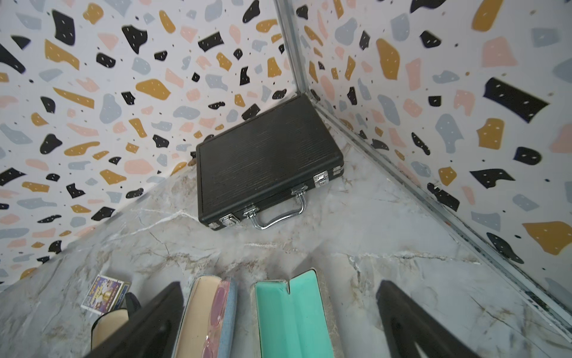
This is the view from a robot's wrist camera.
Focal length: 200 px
- Roughly how far is pixel [415, 266] from pixel [269, 198] in the actual scene? (Unit: centimeters) Tell me briefly.
- The vector from pixel [415, 266] to pixel [269, 198] has a length of 25.5 centimetres.
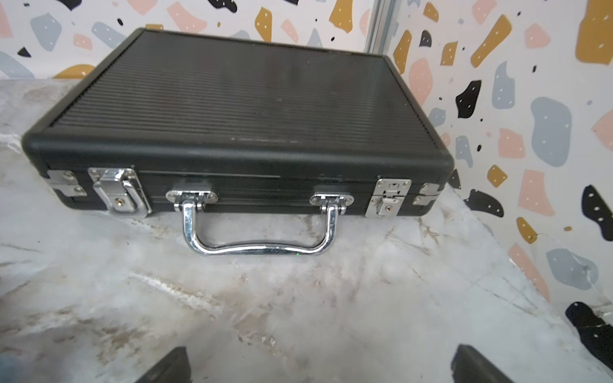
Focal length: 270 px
- Roughly how far is pixel [286, 254] from pixel [474, 161] in the actual scene? (Unit: centimeters) Tell me briefly.
- The vector from pixel [286, 254] to pixel [474, 161] has a length of 25.8 centimetres.
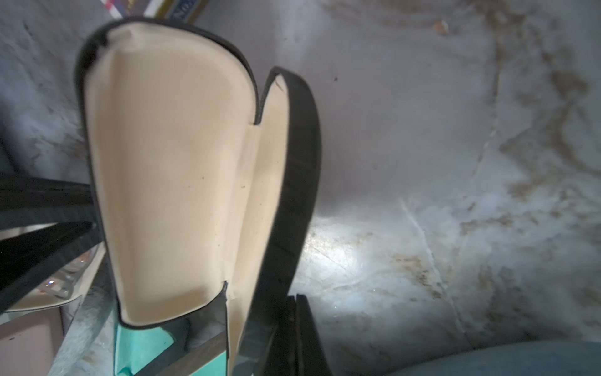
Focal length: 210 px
- Roughly how far is pixel [165, 95] from pixel [364, 295] in the actual scene? (Unit: centimeters) Tell me briefly.
- The vector from pixel [165, 95] to pixel [364, 295] has a length of 14.0 centimetres.
